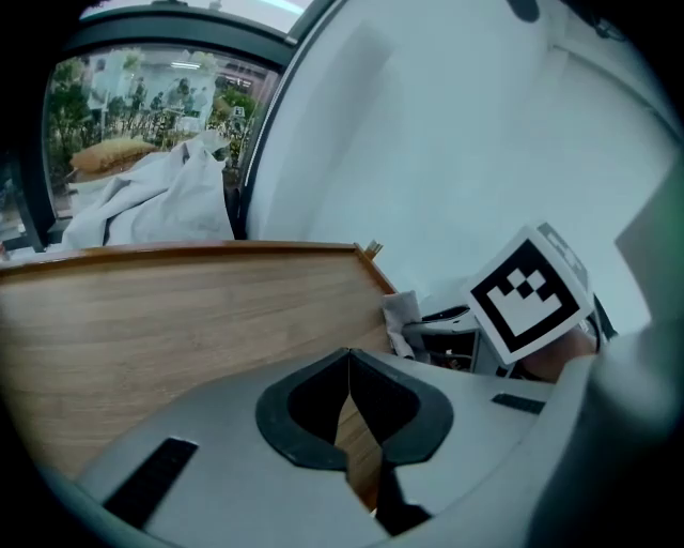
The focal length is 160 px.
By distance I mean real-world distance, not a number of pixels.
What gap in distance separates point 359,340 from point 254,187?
525 millimetres

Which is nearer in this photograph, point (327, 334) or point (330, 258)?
point (327, 334)

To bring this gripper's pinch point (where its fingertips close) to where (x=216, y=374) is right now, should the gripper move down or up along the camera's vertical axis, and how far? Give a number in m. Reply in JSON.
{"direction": "down", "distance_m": 0.027}

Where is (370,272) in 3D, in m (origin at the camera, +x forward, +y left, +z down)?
(0.289, -0.045, 0.003)

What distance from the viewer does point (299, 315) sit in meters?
0.168

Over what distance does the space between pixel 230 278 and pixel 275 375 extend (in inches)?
5.06

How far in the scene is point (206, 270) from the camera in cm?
14.2

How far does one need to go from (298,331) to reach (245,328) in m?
0.052

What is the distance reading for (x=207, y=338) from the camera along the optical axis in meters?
0.106

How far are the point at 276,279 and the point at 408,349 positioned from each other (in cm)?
18.7

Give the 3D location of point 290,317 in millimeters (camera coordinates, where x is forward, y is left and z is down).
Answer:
(161, 58, 49)

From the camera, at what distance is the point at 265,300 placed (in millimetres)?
160

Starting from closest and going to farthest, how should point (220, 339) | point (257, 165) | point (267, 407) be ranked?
point (267, 407)
point (220, 339)
point (257, 165)

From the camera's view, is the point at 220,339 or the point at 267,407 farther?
the point at 220,339

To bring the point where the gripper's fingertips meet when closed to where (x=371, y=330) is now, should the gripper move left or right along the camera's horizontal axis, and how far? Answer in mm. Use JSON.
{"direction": "right", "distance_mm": 26}

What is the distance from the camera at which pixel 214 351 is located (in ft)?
0.337

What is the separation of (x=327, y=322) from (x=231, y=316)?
101mm

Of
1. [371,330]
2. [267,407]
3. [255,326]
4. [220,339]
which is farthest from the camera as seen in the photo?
[371,330]

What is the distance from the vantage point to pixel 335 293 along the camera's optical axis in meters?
0.216

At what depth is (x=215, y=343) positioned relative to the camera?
0.107 m

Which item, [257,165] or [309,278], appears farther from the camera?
[257,165]

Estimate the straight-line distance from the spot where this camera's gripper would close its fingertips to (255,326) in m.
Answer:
0.095

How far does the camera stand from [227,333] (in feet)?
0.387

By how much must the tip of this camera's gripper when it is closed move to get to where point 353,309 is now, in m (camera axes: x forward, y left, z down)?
(0.101, -0.003, -0.002)

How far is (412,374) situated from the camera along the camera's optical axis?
71 millimetres

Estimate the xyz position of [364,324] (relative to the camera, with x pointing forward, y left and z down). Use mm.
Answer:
(202, -26, 70)

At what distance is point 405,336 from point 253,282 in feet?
0.652
